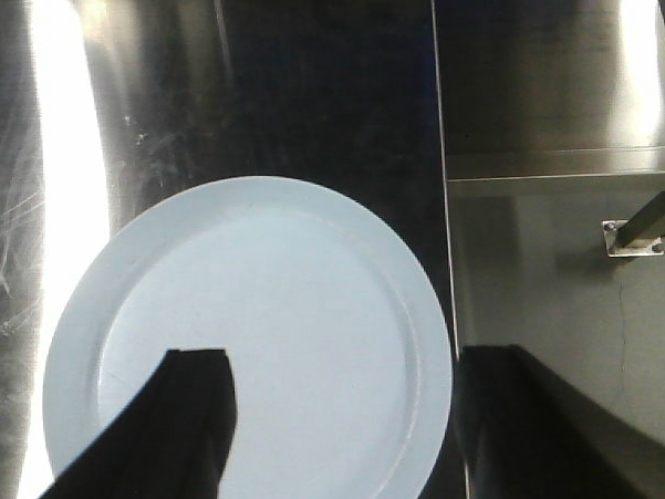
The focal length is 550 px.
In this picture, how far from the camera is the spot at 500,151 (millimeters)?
About 737 millimeters.
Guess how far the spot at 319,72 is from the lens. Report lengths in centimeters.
About 32.3 centimeters.
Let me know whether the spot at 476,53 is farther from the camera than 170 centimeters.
No.
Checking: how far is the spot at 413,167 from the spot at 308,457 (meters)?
About 0.153 meters.
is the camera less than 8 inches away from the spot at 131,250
No.
